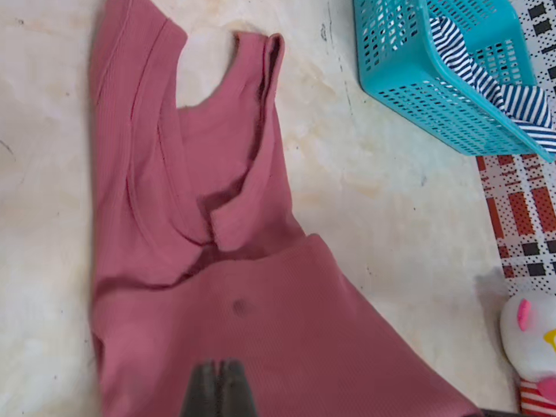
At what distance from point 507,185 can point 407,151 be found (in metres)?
0.296

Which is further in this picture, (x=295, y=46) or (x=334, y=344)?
(x=295, y=46)

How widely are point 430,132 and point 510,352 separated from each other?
0.964ft

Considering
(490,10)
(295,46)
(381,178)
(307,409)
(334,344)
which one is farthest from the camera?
(490,10)

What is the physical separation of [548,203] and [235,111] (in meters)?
0.606

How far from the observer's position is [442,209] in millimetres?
603

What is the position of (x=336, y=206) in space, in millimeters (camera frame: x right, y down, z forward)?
(57, -4, 422)

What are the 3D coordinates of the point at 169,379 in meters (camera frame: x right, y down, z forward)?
(-0.065, 0.093, 0.230)

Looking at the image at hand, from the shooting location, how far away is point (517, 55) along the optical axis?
69.2 centimetres

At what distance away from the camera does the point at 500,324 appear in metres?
0.623

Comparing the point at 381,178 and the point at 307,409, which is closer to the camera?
the point at 307,409

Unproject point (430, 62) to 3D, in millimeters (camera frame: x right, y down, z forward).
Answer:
(153, -143, 418)

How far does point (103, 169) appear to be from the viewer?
0.778 feet

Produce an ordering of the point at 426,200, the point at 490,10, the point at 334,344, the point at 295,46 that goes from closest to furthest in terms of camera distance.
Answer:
the point at 334,344 → the point at 295,46 → the point at 426,200 → the point at 490,10

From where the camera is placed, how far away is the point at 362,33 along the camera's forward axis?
1.670ft

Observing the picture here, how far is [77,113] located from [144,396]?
0.554 feet

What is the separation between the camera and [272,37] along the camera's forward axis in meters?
0.391

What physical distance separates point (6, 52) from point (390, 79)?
393mm

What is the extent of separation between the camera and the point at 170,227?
0.268 meters

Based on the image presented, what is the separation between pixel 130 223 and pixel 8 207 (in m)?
0.074

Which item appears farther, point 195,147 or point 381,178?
point 381,178

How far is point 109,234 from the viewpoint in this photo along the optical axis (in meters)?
0.233

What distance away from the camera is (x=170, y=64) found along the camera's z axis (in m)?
0.284
